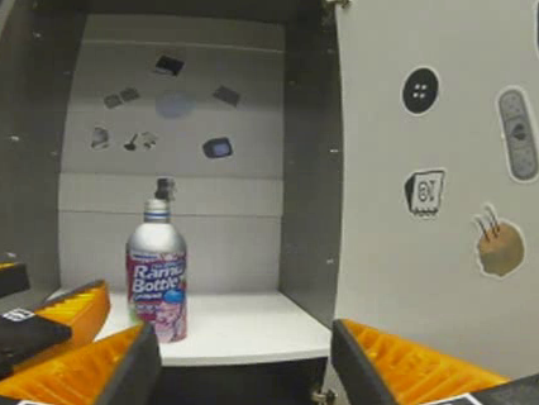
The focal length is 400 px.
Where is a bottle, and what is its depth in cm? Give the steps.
Location: (157, 276)
Edge pixels: (125, 260), (187, 260)
Size in pixels = 187 − 125 = 62 px
Real size ≈ 6.6 cm
Depth = focal length × real size / size in pixels = 400 × 6.6 / 62 = 42.6 cm
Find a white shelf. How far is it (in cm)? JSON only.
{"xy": [244, 329], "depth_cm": 47.3}
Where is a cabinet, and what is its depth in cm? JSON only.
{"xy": [22, 86], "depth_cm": 40.6}
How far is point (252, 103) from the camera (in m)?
0.712
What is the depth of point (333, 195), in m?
0.459
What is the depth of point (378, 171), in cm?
32.8
